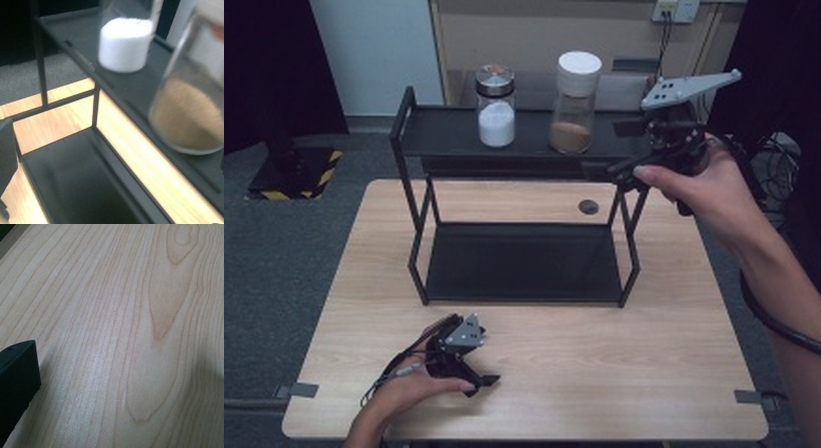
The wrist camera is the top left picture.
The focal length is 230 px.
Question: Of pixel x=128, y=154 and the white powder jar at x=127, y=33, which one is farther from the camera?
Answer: Pixel x=128, y=154, it's more distant.

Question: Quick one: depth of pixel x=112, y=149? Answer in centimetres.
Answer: Maybe 52.1 centimetres.

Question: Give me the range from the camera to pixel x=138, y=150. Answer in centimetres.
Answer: 53.5 centimetres.

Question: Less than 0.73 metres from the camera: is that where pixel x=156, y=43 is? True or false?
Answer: True.

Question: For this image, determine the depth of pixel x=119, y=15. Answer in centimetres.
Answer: About 22.8 centimetres.

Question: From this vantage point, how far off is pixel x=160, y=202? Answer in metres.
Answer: Estimated at 0.449 metres.

